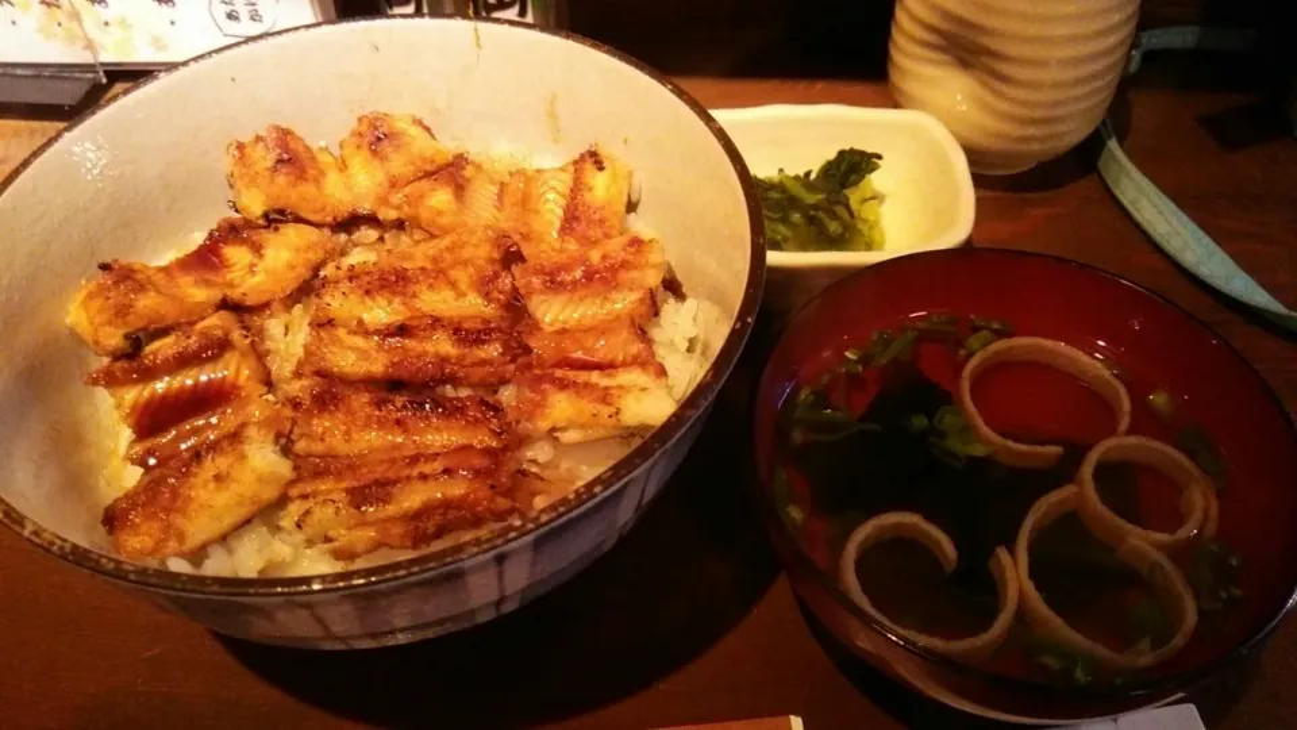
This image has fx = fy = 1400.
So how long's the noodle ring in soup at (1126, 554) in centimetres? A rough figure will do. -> 4
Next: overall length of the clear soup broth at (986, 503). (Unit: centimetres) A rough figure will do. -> 10
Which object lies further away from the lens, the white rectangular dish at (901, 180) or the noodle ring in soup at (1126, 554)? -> white rectangular dish
